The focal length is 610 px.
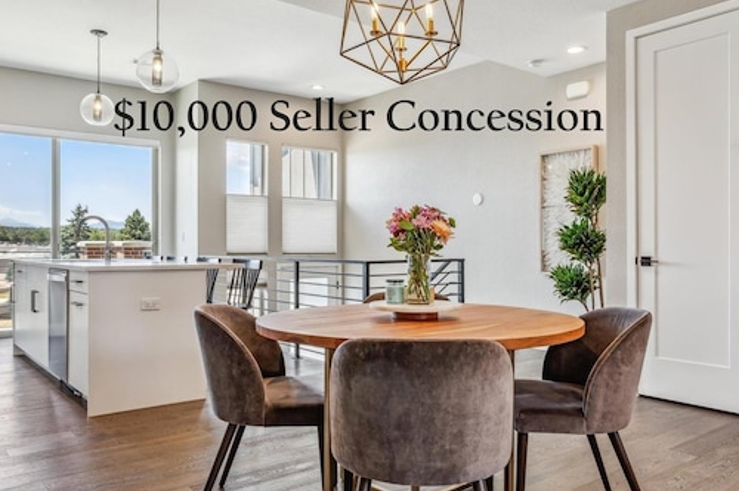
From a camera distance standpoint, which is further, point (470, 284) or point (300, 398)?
point (470, 284)

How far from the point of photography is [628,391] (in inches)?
80.6

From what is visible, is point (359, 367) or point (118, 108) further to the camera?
point (118, 108)

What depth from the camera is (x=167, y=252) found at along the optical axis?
7746 mm

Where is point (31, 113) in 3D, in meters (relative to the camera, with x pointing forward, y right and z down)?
(6.78, -3.75, -1.47)

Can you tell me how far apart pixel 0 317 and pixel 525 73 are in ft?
20.5

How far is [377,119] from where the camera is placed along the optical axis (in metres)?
7.98

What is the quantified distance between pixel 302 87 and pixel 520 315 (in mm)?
5935

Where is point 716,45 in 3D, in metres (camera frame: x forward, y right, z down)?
(3.77, 2.12, -1.22)

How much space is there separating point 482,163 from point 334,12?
9.34ft

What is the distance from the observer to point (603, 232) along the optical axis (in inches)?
204

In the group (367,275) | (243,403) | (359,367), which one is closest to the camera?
(359,367)

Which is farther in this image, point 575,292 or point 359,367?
point 575,292

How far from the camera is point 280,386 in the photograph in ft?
7.51

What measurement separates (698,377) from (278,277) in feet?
17.0

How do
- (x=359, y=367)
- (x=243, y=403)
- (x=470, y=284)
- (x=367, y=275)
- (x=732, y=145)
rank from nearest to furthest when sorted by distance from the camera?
(x=359, y=367) < (x=243, y=403) < (x=732, y=145) < (x=367, y=275) < (x=470, y=284)

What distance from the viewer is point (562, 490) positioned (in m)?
2.51

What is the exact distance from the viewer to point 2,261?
21.9 ft

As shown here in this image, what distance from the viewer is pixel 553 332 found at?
1.89 metres

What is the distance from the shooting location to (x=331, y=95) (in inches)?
316

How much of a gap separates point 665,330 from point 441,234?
8.20ft

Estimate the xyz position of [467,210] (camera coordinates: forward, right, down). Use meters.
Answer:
(6.80, 1.09, -0.38)

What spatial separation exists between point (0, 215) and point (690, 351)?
6809mm
